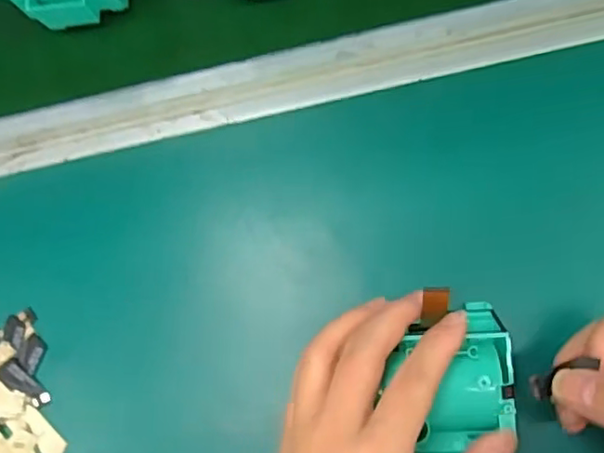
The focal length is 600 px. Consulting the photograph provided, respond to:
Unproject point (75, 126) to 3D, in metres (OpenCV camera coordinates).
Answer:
(-0.141, -0.060, 0.376)

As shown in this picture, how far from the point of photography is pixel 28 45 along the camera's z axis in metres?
0.40

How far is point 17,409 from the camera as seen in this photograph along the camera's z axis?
13.54 inches

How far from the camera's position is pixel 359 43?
14.38 inches

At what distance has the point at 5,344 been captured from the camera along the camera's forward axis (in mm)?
353

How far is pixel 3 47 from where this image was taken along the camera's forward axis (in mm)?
405

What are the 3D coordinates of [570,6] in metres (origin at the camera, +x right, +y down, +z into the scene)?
(0.152, -0.123, 0.350)

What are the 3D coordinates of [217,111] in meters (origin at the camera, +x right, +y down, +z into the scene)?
(-0.052, -0.069, 0.371)

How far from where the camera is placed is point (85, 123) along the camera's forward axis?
374mm

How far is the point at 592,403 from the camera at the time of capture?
0.24 meters

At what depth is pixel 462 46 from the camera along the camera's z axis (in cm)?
35.6

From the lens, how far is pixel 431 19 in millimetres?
362
